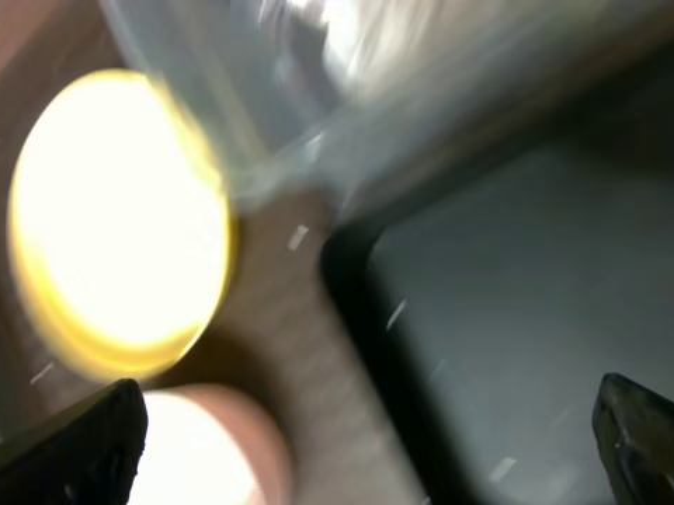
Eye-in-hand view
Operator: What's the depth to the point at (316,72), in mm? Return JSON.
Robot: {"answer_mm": 235}
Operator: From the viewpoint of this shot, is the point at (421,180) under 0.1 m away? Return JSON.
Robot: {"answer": false}
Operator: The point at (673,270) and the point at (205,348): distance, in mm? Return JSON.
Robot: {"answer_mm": 249}
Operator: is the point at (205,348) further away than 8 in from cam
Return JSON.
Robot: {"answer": true}
